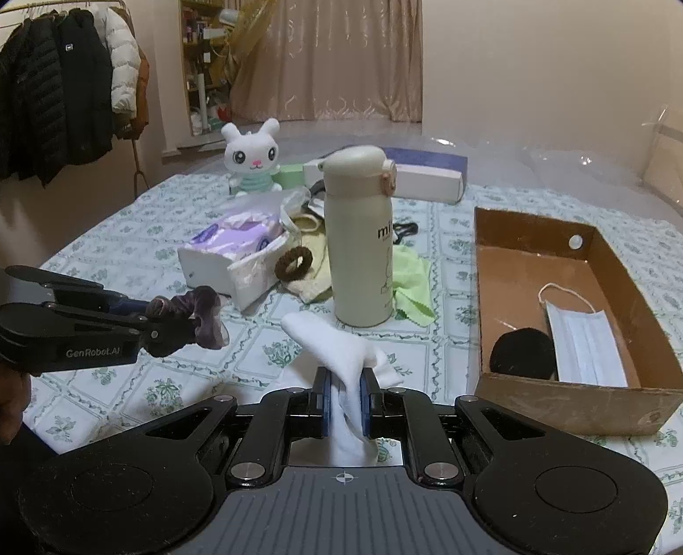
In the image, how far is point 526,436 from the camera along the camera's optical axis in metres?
0.065

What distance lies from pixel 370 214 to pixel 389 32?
2.063m

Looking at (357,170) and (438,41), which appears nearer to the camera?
(357,170)

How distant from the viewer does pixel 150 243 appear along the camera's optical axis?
560 mm

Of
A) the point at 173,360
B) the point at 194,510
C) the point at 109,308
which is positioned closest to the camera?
the point at 194,510

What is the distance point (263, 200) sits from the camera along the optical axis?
46.8cm

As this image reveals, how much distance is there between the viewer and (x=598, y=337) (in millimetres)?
291

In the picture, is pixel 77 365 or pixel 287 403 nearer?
pixel 287 403

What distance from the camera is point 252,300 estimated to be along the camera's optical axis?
1.261 feet

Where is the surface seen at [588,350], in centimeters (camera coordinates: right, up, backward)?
(27.0, -7.5, -28.0)

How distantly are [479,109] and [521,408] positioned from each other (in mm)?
1409

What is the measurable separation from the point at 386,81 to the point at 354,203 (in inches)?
79.33

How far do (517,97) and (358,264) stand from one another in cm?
137.5

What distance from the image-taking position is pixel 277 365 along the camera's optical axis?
308 mm

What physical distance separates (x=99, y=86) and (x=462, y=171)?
126.9cm

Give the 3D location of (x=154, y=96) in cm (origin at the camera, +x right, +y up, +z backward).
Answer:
(-106.9, 105.9, -147.0)

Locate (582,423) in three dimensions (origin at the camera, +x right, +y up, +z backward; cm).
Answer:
(19.9, -11.6, -19.8)

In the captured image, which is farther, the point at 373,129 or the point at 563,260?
the point at 373,129

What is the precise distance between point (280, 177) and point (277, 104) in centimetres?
174.4

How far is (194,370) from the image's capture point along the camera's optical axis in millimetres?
303

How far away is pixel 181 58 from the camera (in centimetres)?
155.6

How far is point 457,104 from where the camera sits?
1.252 meters

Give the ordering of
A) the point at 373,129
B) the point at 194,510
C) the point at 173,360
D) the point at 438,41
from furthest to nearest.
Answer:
the point at 373,129
the point at 438,41
the point at 173,360
the point at 194,510
